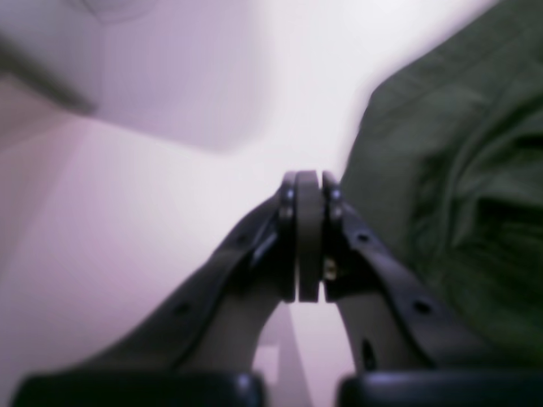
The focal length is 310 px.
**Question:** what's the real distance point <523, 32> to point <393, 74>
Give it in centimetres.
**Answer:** 9.3 cm

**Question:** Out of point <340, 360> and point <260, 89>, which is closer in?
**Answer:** point <340, 360>

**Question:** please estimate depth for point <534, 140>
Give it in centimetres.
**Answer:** 18.2 cm

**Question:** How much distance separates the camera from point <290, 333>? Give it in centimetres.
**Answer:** 20.7 cm

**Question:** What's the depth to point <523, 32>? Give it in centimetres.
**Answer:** 19.7 cm

